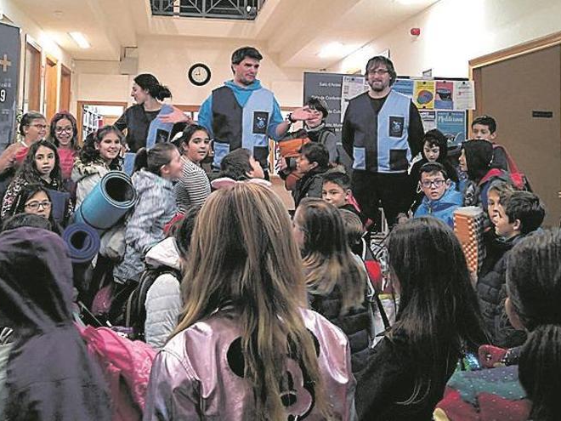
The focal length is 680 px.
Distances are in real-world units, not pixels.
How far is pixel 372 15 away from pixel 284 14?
2283 mm

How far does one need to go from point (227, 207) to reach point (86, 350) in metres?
0.53

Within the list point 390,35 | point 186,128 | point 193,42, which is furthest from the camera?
point 193,42

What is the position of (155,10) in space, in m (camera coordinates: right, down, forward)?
(-2.31, -3.69, 12.57)

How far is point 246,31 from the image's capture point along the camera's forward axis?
44.0 feet

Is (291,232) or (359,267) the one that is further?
(359,267)

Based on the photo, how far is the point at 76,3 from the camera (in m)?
8.83

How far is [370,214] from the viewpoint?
17.5ft

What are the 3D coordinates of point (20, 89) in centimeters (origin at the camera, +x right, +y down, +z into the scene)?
(-331, -154, 875)

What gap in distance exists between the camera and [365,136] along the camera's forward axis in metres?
5.36

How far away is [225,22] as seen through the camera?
42.1ft

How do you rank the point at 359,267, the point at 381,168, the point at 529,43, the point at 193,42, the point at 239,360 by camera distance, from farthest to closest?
1. the point at 193,42
2. the point at 529,43
3. the point at 381,168
4. the point at 359,267
5. the point at 239,360

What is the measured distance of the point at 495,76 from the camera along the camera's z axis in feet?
26.0

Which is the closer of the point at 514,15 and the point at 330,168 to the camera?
the point at 330,168

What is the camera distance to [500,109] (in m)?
8.04

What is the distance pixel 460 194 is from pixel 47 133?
306cm

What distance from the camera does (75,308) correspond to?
221 cm

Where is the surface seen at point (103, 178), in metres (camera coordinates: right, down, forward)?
(-0.91, -0.17, 3.51)

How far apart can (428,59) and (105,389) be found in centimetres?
807

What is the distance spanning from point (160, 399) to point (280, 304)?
30 centimetres

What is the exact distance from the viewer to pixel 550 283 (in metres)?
1.26

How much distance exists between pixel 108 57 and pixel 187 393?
12.8 m

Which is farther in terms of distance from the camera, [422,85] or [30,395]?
[422,85]
